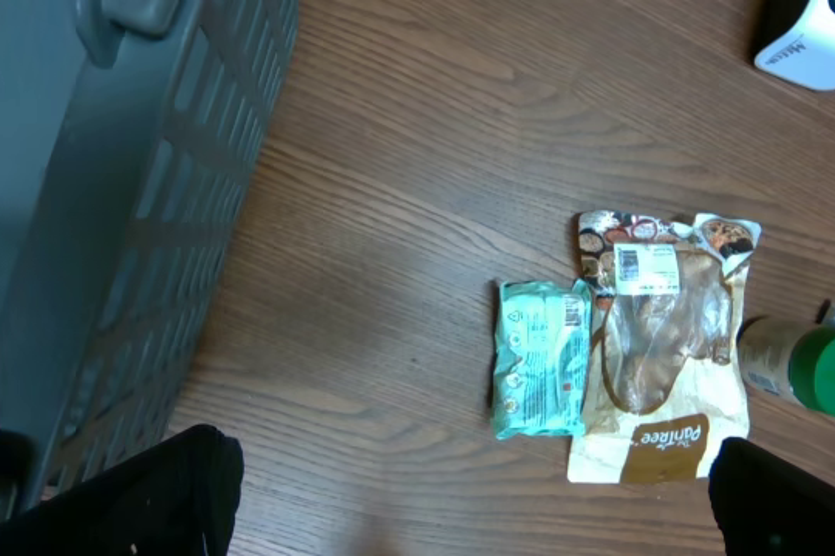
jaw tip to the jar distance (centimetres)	36.9
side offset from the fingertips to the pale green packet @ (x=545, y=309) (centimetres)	right by 5.4
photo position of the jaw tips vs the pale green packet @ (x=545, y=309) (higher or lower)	lower
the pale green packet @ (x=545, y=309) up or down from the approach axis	down
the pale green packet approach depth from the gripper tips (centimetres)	26.2
